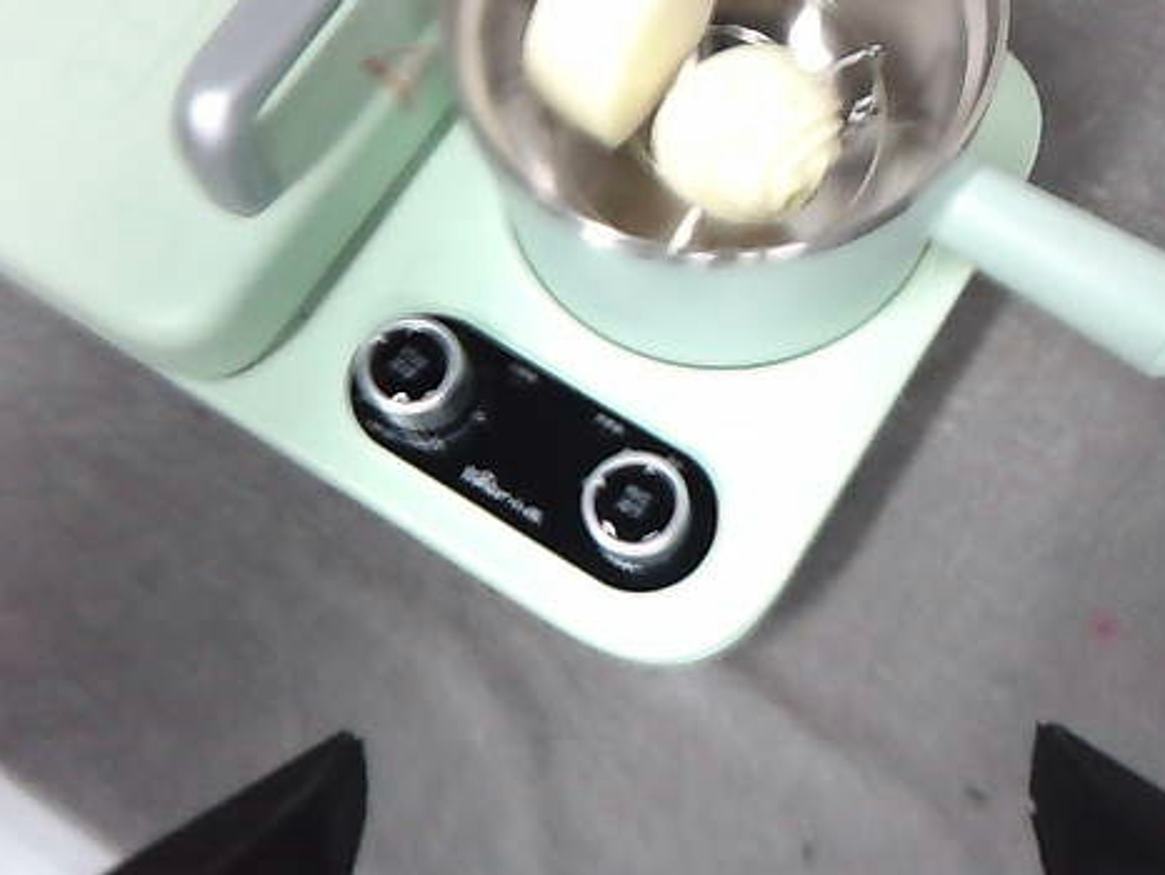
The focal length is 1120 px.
What width must the gripper clear to close on the white ridged shell?
53 millimetres
I want to know how far the smooth cream block is from the camera.
326 millimetres
